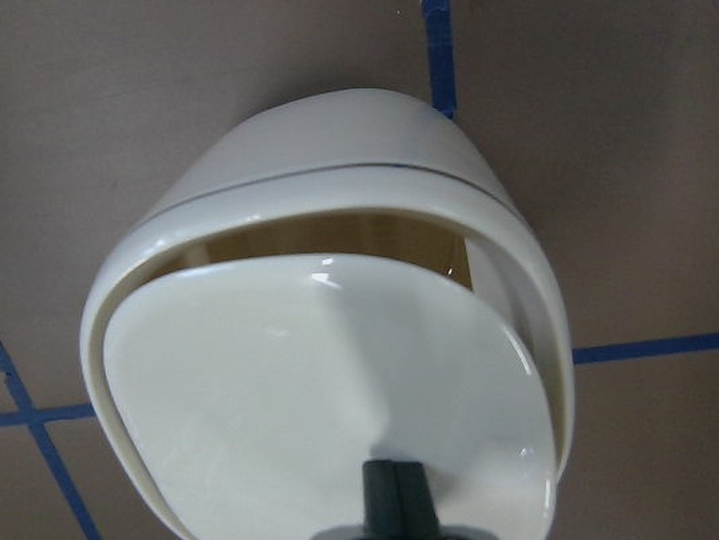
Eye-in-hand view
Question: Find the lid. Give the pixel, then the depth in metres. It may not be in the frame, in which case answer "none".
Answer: x=317, y=369, 0.15 meters

